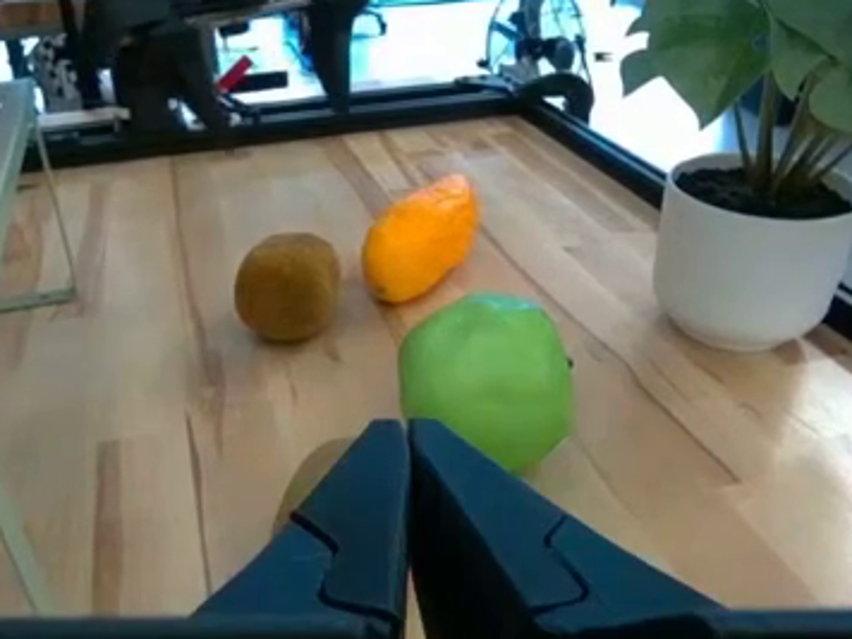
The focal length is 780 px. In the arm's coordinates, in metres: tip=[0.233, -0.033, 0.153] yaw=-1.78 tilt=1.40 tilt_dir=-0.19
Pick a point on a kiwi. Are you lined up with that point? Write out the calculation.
Kiwi: at (288, 271)
Where the gripper would land if it went straight down: below the picture
Offset right in the picture ≈ -0.051 m
Offset up in the picture ≈ 0.295 m
Picture right, in the arm's axes = (cos(yaw), sin(yaw)) = (cos(-1.78), sin(-1.78)) = (-0.208, -0.978)
Picture up, in the arm's axes = (-sin(yaw), cos(yaw)) = (0.978, -0.208)
Move = offset right × picture right + offset up × picture up = -0.051 × (-0.208, -0.978) + 0.295 × (0.978, -0.208) = (0.299, -0.011) m
New position = tip + move = (0.233, -0.033) + (0.299, -0.011) = (0.532, -0.044) m
Length of the move = √(0.299² + (-0.011)²) = 0.299 m
Lined up (within 0.02 m)? 0.299 ≥ 0.02, so no
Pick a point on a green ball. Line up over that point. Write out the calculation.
Green ball: at (484, 369)
Where the gripper would land if it went straight down: below the picture
Offset right in the picture ≈ 0.037 m
Offset up in the picture ≈ 0.174 m
Picture right, in the arm's axes = (cos(yaw), sin(yaw)) = (cos(-1.78), sin(-1.78)) = (-0.208, -0.978)
Picture up, in the arm's axes = (-sin(yaw), cos(yaw)) = (0.978, -0.208)
Move = offset right × picture right + offset up × picture up = 0.037 × (-0.208, -0.978) + 0.174 × (0.978, -0.208) = (0.162, -0.072) m
New position = tip + move = (0.233, -0.033) + (0.162, -0.072) = (0.395, -0.105) m
Length of the move = √(0.162² + (-0.072)²) = 0.177 m
Lined up to begin with (within 0.02 m)? 0.177 ≥ 0.02, so no
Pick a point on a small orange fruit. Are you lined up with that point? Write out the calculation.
Small orange fruit: at (422, 235)
Where the gripper would land if it went straight down: below the picture
Offset right in the picture ≈ 0.026 m
Offset up in the picture ≈ 0.346 m
Picture right, in the arm's axes = (cos(yaw), sin(yaw)) = (cos(-1.78), sin(-1.78)) = (-0.208, -0.978)
Picture up, in the arm's axes = (-sin(yaw), cos(yaw)) = (0.978, -0.208)
Move = offset right × picture right + offset up × picture up = 0.026 × (-0.208, -0.978) + 0.346 × (0.978, -0.208) = (0.333, -0.097) m
New position = tip + move = (0.233, -0.033) + (0.333, -0.097) = (0.566, -0.130) m
Length of the move = √(0.333² + (-0.097)²) = 0.347 m
Lined up (within 0.02 m)? 0.347 ≥ 0.02, so no
